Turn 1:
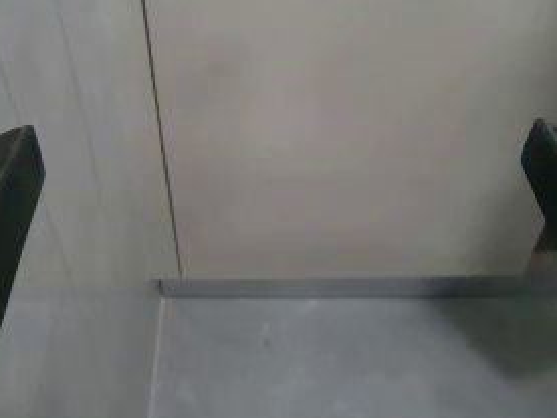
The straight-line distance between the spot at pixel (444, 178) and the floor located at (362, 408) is 29.6 centimetres.
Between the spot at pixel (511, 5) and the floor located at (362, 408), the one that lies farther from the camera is the floor located at (362, 408).
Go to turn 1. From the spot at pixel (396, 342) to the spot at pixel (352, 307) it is 6.8 centimetres.
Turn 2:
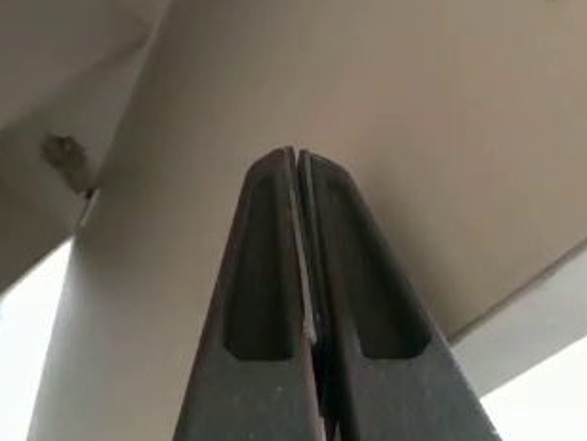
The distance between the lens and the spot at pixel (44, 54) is 39.4 centimetres.
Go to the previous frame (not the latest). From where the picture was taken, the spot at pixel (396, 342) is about 83.7 centimetres away.
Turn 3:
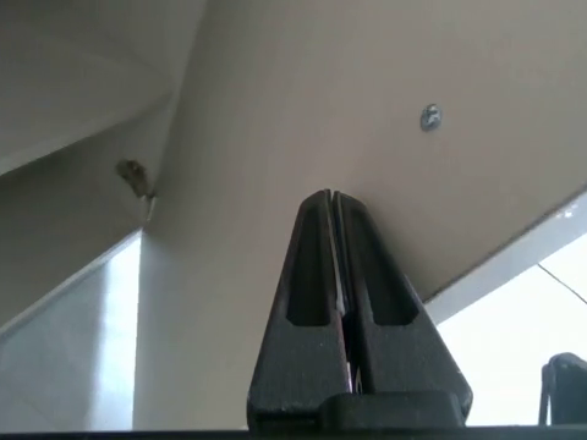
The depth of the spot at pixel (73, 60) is 43.8 centimetres.
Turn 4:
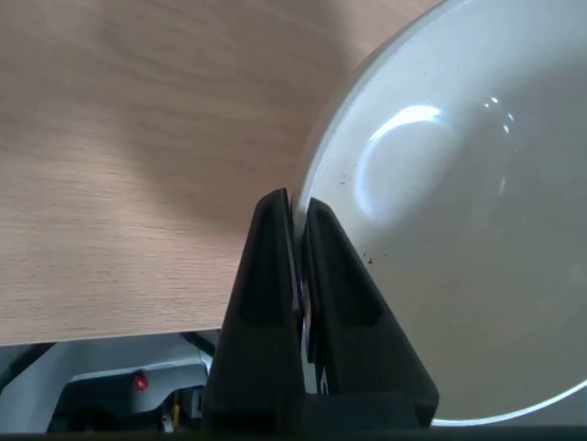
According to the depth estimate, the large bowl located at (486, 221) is 17.3 centimetres from the camera.
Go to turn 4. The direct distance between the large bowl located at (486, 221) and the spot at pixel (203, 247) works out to 11.8 centimetres.
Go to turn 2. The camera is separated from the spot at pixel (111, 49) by 43.7 centimetres.
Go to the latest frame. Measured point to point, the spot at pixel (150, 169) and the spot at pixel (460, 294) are 13.2 centimetres apart.
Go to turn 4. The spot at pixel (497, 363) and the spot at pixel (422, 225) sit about 5.8 centimetres from each other.
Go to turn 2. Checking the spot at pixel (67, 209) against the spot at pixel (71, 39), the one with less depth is the spot at pixel (71, 39).
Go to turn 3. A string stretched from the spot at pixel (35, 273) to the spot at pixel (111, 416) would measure 25.2 centimetres.
